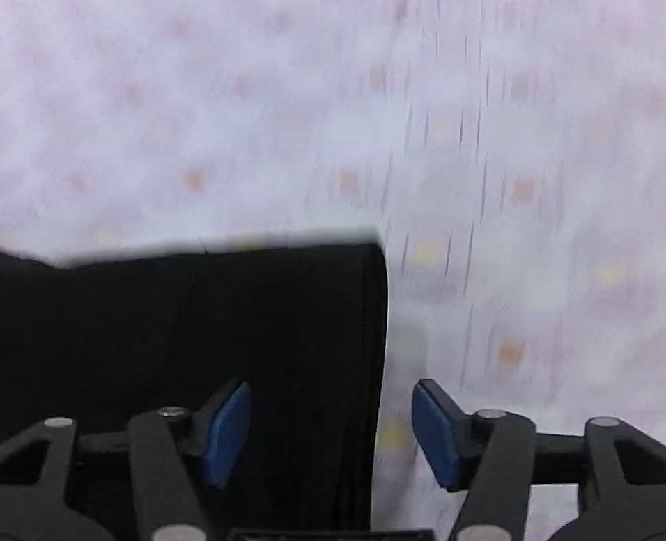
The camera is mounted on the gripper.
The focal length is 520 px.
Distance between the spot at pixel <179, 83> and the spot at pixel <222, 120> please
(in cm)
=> That's roughly 6.5 centimeters.
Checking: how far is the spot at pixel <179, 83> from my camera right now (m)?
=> Close to 0.330 meters.
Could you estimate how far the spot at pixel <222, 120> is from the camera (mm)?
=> Its depth is about 297 millimeters.
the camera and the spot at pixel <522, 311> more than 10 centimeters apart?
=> yes
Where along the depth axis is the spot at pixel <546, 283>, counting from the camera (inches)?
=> I'd say 8.0 inches.
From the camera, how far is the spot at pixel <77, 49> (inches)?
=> I'd estimate 16.0 inches.
